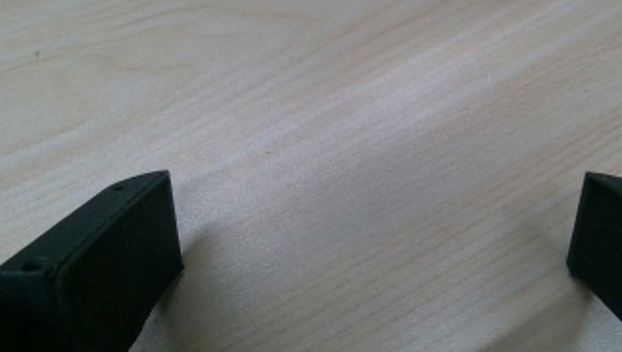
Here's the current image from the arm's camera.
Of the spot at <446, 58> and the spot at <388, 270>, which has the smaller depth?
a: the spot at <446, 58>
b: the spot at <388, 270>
b
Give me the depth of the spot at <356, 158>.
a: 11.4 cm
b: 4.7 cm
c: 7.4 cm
a
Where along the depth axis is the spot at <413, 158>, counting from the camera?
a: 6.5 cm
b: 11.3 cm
b
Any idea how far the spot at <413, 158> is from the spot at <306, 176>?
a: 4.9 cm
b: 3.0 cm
b
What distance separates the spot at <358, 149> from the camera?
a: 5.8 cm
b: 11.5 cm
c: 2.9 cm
b
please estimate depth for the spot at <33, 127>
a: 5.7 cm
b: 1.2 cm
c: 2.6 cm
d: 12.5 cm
d
